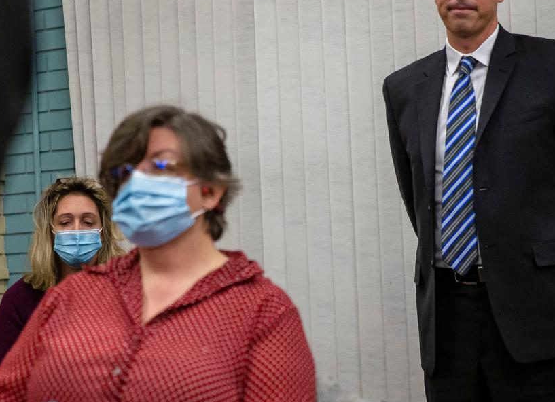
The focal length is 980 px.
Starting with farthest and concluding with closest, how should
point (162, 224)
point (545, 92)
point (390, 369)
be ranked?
point (390, 369) > point (545, 92) > point (162, 224)

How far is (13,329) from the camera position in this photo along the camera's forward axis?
11.5ft

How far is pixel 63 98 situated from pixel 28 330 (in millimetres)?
3035

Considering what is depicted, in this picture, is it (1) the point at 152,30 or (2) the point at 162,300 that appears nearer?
(2) the point at 162,300

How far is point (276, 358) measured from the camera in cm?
195

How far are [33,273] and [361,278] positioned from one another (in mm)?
1434

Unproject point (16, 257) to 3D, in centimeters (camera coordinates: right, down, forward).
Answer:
(-134, 29, 514)

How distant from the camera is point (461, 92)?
9.46 feet

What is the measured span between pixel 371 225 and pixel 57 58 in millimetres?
1899

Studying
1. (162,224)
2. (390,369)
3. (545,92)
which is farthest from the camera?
(390,369)

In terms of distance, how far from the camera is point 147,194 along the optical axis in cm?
207

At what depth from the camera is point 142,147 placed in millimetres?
2108

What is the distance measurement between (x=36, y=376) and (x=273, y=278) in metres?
2.53

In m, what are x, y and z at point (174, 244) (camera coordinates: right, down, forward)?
(-0.22, 0.09, 2.12)

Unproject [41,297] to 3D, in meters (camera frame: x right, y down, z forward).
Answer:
(-0.86, 0.35, 3.63)

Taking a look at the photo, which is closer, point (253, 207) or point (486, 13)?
point (486, 13)

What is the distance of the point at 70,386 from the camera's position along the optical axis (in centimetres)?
199

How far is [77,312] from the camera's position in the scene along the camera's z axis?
6.93 ft

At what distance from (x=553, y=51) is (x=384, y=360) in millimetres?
1872

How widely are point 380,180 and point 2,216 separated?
81.3 inches

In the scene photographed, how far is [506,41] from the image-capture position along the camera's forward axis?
2.89m

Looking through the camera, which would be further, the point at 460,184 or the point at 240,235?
the point at 240,235

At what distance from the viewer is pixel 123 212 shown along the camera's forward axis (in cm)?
207
